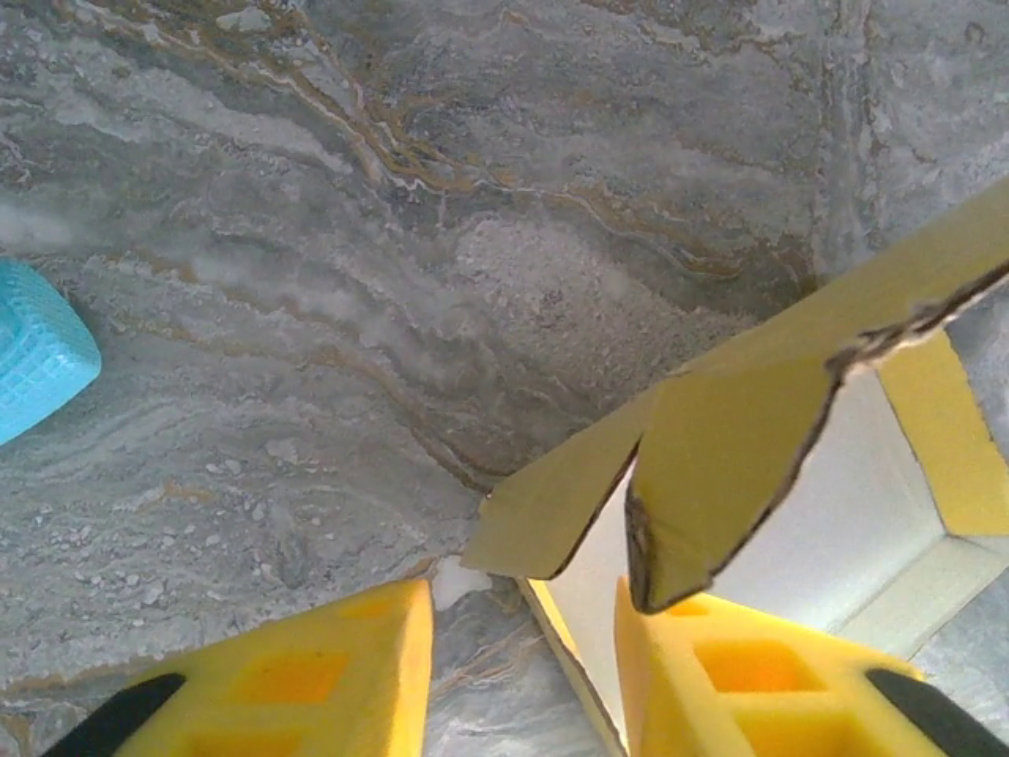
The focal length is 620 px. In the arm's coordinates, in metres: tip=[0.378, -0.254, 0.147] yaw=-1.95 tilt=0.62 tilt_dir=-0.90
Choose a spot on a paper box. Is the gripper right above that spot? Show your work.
Paper box: at (807, 500)
Where the gripper would land: (395, 510)
Error right in the picture ≈ 0.181 m
Error up in the picture ≈ -0.004 m
Picture right, in the arm's axes = (cos(yaw), sin(yaw)) = (cos(-1.95), sin(-1.95)) = (-0.370, -0.929)
Picture up, in the arm's axes = (-sin(yaw), cos(yaw)) = (0.929, -0.370)
Move = error right * picture right + error up * picture up = 0.181 * (-0.370, -0.929) + (-0.004) * (0.929, -0.370) = (-0.071, -0.167) m
New position = tip + move = (0.378, -0.254) + (-0.071, -0.167) = (0.307, -0.421) m
Length of the move = sqrt((-0.071)^2 + (-0.167)^2) = 0.181 m
Lined up (within 0.02 m)? 0.181 >= 0.02, so no
